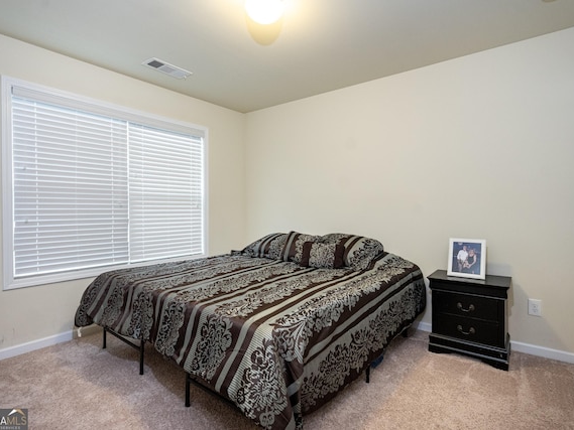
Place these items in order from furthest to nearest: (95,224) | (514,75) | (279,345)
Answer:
(95,224) > (514,75) > (279,345)

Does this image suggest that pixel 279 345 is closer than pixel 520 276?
Yes

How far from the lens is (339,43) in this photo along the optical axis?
97.8 inches

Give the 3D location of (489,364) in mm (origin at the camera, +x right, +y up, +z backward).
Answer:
(1499, -1104, -2313)

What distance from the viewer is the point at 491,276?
2579mm

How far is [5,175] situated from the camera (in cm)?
241

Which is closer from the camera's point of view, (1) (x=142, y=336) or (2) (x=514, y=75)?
(1) (x=142, y=336)

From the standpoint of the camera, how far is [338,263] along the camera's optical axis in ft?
9.29

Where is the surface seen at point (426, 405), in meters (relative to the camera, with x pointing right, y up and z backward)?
(0.82, -1.12, -1.84)

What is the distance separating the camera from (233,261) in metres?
3.09

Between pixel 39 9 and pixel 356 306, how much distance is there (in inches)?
112

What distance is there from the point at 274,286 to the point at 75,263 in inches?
77.6

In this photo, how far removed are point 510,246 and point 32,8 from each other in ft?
12.7

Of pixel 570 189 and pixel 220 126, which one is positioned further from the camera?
pixel 220 126

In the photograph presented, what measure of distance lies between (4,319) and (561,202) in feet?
14.3

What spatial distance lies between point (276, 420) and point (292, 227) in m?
2.71

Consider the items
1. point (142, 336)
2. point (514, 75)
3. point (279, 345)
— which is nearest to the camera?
point (279, 345)

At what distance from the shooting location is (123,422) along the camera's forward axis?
170 cm

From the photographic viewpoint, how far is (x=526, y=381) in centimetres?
209

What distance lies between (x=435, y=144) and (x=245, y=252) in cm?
222

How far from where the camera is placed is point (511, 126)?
8.28 ft

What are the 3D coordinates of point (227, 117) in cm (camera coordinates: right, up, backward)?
(-79, 130, -416)

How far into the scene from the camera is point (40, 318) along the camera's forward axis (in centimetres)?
262
